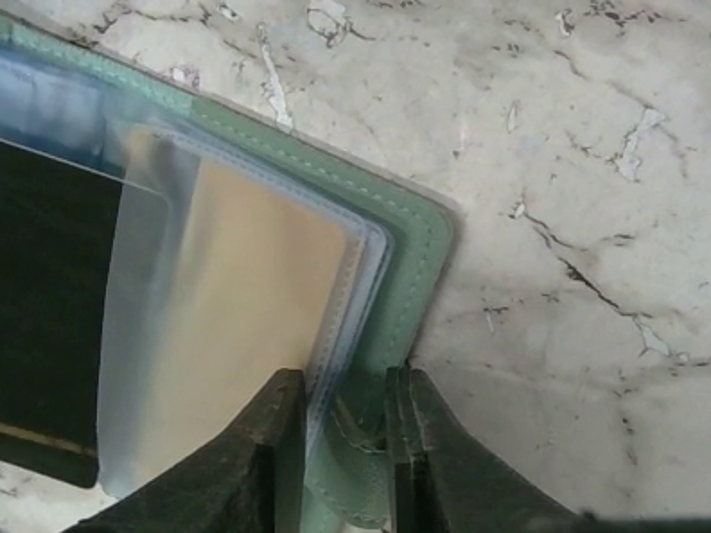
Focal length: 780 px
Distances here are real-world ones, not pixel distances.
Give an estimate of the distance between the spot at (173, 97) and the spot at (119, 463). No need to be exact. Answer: 9 centimeters
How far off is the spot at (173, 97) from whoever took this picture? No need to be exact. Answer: 16 centimeters
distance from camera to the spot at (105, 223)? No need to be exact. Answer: 16 centimeters
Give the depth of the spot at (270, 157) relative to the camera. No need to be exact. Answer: 15 centimeters
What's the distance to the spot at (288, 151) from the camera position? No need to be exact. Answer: 15 centimeters
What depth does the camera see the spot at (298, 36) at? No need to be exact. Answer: 14 centimeters
